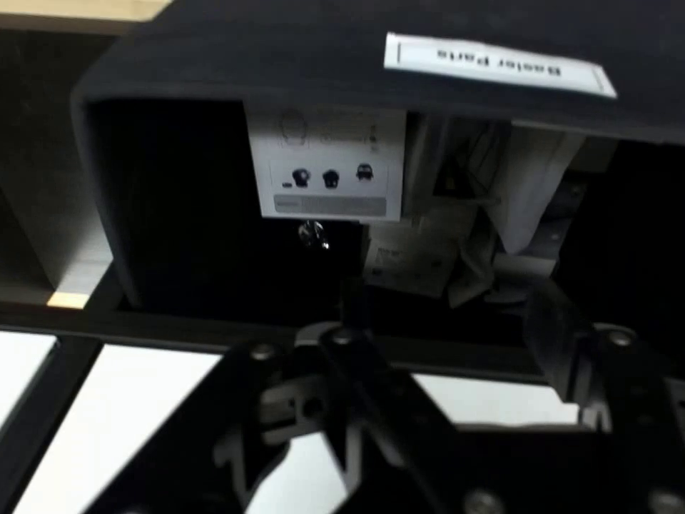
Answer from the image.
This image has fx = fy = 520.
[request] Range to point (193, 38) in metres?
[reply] 0.214 meters
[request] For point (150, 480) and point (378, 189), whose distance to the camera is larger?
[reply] point (378, 189)
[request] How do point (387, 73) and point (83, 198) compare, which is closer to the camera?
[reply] point (387, 73)
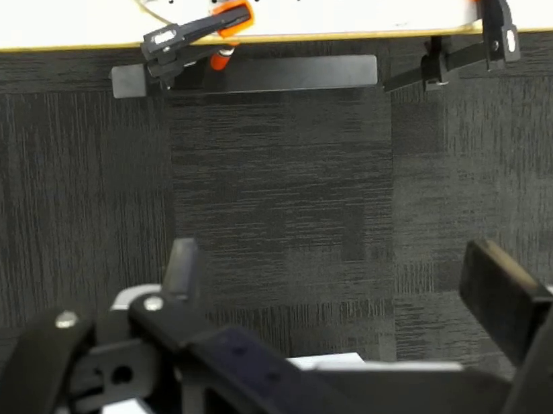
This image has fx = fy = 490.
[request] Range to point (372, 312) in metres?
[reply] 1.487 meters
